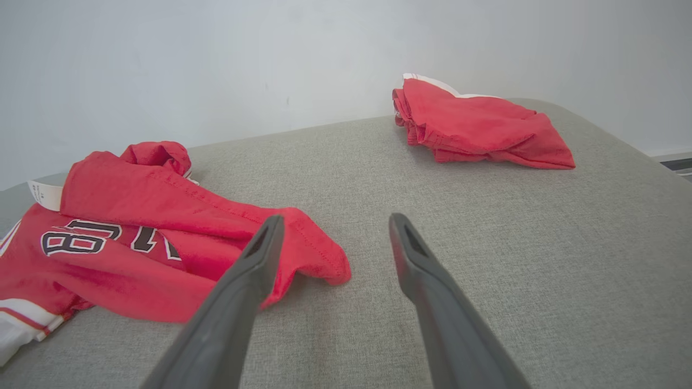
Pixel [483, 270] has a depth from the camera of 178 mm.
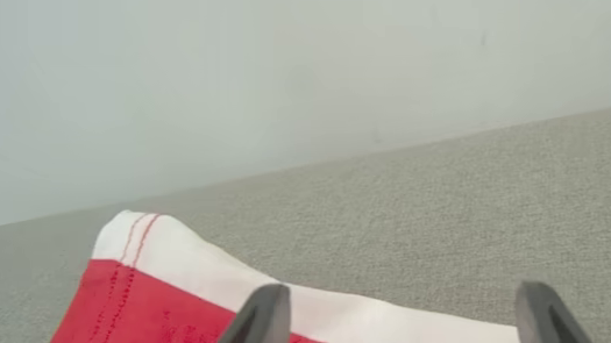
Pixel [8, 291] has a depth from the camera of 383 mm.
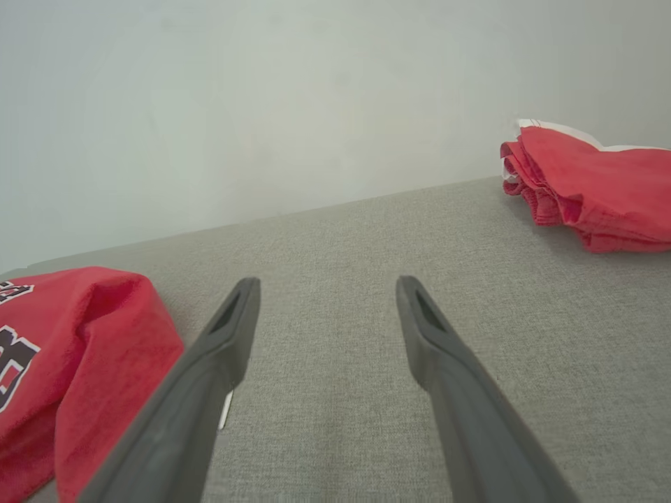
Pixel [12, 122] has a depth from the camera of 555 mm.
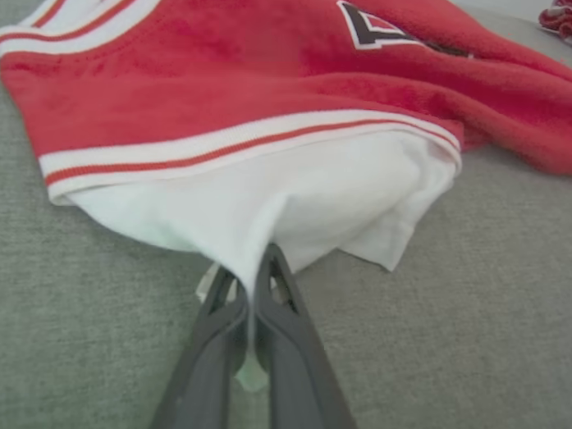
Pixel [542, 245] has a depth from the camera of 179 mm.
